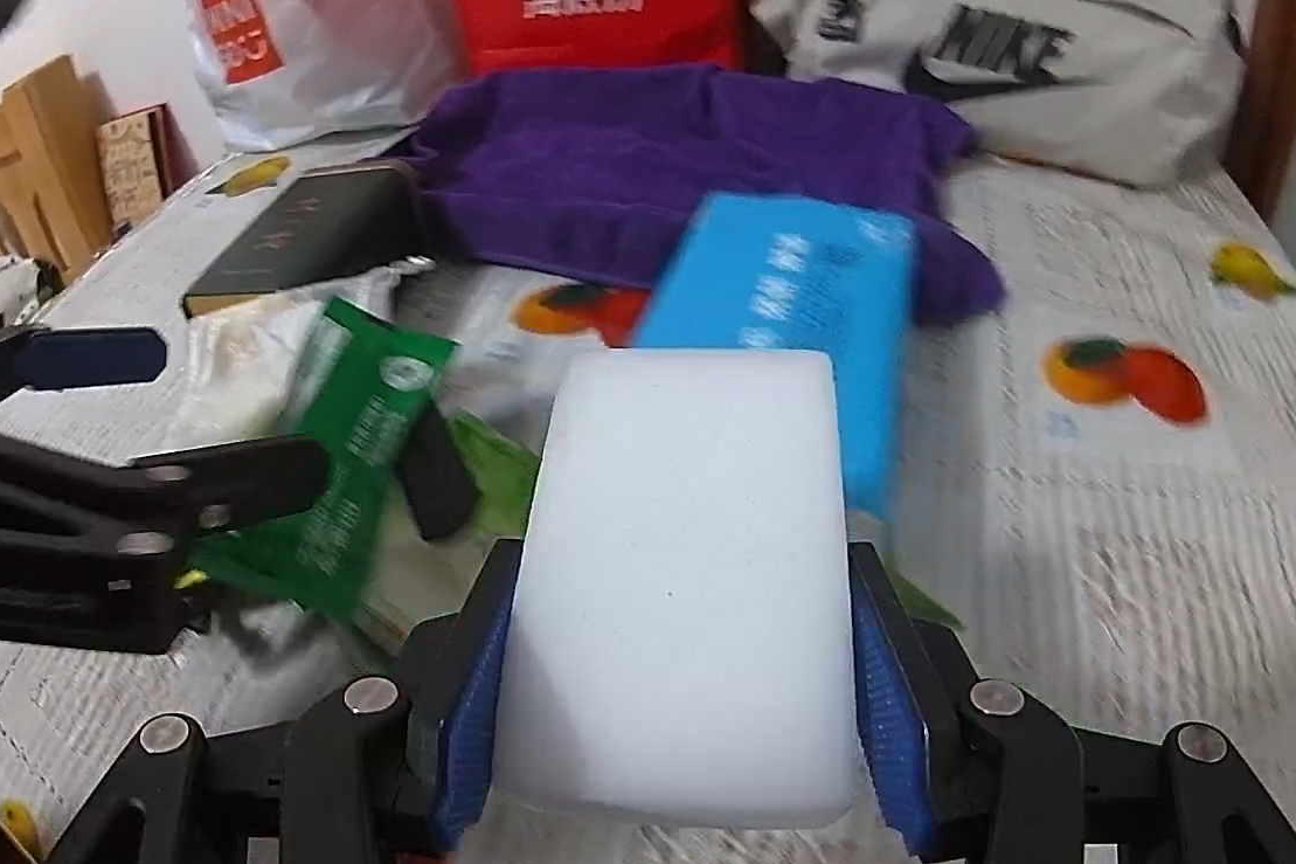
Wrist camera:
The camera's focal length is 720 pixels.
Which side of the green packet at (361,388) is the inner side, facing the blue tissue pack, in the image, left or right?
Right

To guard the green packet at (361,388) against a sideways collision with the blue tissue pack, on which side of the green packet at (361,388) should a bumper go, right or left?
Right

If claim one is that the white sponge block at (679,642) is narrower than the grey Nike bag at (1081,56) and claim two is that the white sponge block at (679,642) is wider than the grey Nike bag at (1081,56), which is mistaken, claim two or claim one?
Claim two

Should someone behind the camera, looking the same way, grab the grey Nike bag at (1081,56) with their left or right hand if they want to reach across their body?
Left

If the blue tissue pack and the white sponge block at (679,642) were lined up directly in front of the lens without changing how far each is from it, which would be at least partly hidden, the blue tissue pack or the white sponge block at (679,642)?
The blue tissue pack

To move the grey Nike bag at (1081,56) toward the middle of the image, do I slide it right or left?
Left

